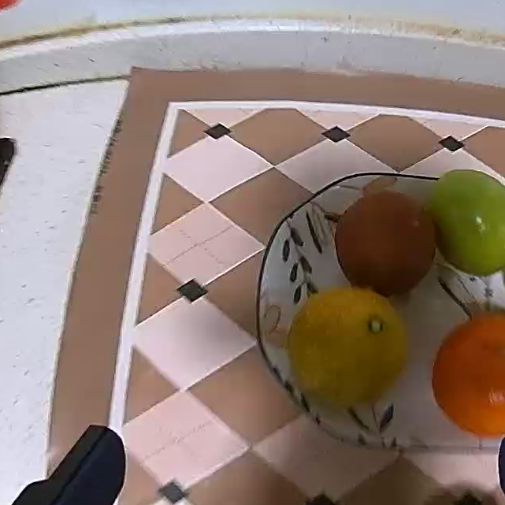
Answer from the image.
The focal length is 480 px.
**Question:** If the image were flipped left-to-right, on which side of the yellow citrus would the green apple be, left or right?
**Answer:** left

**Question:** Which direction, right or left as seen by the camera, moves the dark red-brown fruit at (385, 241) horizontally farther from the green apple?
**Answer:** left

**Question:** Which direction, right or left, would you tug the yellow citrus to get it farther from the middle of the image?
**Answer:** right

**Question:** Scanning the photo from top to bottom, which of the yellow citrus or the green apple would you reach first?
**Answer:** the green apple

